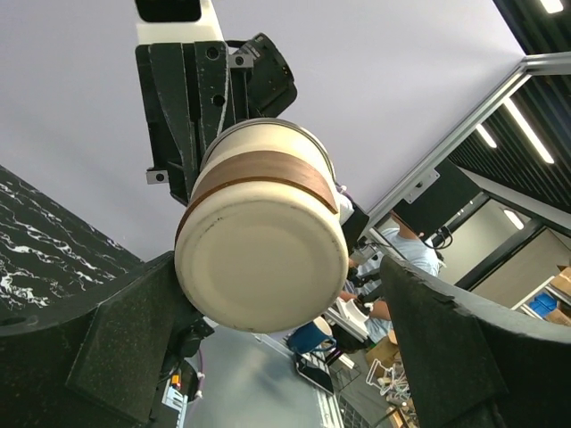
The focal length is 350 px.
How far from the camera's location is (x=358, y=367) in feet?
10.948

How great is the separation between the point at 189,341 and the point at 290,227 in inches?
18.75

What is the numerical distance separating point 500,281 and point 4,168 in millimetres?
4850

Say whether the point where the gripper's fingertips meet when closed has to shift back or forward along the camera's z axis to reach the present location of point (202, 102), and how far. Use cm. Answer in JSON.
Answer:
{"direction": "forward", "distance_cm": 6.8}

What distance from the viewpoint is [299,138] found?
0.165 m

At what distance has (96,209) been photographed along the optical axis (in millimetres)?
800

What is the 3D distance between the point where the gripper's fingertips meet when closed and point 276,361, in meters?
0.821

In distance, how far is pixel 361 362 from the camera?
3.575m

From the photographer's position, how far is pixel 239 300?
127 millimetres

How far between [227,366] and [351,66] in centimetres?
69.2

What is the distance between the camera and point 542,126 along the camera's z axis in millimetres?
3453

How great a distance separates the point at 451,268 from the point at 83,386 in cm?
527.1

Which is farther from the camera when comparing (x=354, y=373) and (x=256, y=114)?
(x=354, y=373)

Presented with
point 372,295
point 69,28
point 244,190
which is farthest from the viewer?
point 372,295

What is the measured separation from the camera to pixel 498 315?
8.3 cm

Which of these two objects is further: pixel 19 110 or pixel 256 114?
pixel 19 110

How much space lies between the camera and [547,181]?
4062mm

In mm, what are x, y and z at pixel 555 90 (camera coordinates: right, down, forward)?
(2287, -1081, 2929)

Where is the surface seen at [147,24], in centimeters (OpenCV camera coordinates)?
(-9.5, -13.2, 23.5)

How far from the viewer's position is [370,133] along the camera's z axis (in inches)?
31.57

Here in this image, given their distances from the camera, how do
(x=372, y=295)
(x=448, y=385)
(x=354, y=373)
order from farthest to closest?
(x=354, y=373) → (x=372, y=295) → (x=448, y=385)

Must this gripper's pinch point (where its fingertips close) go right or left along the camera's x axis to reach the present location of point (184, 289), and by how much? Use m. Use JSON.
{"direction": "left", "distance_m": 0.035}

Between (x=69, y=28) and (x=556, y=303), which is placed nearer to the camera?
(x=69, y=28)

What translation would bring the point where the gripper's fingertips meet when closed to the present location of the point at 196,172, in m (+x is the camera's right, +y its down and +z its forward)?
(-0.050, -0.045, 0.052)

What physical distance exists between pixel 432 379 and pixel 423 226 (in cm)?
95.8

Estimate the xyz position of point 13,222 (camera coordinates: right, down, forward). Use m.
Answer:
(-0.484, 0.009, 0.609)

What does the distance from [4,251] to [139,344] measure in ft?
1.999
